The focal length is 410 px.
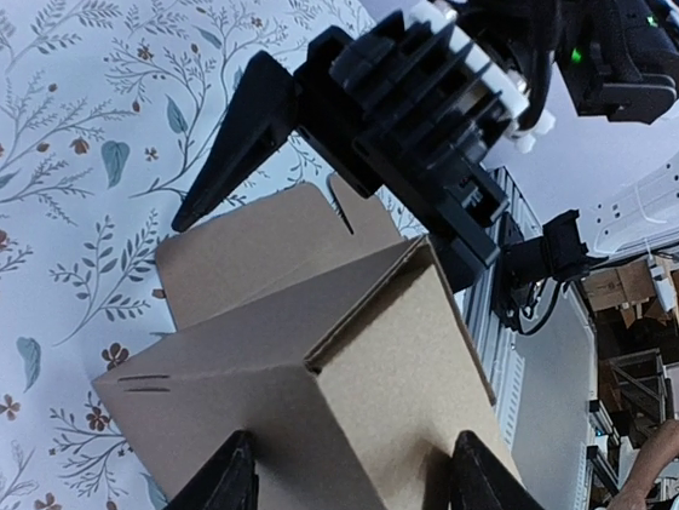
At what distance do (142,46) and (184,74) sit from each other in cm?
4.1

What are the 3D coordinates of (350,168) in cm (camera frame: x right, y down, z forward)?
(0.5, -4.0, 19.1)

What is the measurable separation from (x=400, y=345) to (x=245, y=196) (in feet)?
0.752

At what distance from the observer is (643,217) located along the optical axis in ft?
1.242

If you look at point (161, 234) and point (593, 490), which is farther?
point (593, 490)

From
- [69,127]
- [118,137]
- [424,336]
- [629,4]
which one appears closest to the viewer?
[424,336]

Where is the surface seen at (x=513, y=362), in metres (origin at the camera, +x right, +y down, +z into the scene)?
(0.239, 0.150, 0.522)

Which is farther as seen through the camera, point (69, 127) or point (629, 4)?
point (69, 127)

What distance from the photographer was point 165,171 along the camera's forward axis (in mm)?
255

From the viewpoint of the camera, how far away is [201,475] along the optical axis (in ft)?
0.237

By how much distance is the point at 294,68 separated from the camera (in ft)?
1.233

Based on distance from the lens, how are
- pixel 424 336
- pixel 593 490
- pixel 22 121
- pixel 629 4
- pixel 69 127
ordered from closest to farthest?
pixel 424 336, pixel 629 4, pixel 22 121, pixel 69 127, pixel 593 490

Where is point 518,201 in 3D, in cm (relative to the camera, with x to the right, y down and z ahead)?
(33.2, -9.7, 71.3)

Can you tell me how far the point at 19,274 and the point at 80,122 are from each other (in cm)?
10.3

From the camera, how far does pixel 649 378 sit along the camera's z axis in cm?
271.2

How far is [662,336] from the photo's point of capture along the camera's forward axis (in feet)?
10.375

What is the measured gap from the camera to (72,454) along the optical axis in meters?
0.169

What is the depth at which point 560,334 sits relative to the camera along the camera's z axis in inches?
27.62

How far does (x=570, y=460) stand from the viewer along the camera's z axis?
1.994 feet

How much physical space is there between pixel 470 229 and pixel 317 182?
0.225 metres

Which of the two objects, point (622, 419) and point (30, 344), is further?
point (622, 419)

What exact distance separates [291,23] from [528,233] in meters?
0.544

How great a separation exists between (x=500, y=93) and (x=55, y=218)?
230 millimetres
